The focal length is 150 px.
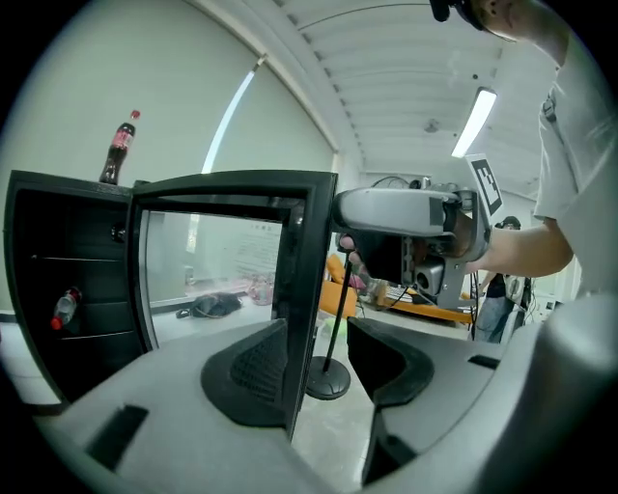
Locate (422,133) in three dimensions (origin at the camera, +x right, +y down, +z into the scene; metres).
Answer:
(1.653, -1.738, 1.572)

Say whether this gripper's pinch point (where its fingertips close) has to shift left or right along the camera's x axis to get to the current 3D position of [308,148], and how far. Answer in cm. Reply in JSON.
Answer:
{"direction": "left", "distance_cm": 7.3}

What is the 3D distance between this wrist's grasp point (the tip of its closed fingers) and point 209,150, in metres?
1.131

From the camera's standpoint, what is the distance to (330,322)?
1.332 meters

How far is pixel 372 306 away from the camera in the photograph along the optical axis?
2334 mm

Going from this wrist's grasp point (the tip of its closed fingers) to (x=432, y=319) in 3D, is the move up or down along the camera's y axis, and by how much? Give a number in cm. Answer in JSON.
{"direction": "down", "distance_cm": 114.4}

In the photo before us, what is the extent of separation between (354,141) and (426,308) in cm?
299.6

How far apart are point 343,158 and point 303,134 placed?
961mm

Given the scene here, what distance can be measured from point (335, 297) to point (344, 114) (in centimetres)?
249.4

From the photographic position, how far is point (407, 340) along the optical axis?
0.056m

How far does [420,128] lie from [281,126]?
1994 millimetres

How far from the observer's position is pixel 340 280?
1.875m

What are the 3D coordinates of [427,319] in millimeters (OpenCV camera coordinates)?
(1855, 1189, 1891)

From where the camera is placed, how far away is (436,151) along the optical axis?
1.816 meters

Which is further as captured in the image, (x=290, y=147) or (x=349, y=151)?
(x=349, y=151)

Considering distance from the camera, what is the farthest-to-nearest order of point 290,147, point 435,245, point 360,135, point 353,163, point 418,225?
point 353,163 > point 360,135 > point 290,147 > point 435,245 > point 418,225

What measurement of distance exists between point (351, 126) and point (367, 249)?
268.1 centimetres

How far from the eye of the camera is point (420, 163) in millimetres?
2323

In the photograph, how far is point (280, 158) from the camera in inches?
49.37

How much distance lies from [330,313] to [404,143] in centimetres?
286.1

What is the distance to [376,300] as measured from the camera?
2307 millimetres

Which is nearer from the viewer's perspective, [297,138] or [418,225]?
[418,225]

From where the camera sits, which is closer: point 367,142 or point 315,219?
point 315,219

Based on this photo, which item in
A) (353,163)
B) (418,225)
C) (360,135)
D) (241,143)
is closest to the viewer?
(418,225)

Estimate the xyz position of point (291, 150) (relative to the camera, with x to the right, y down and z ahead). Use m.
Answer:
(-0.235, -1.012, 1.342)

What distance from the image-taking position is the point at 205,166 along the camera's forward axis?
72.7cm

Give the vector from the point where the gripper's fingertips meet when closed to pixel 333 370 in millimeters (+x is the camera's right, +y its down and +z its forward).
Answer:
(141, 880, 792)
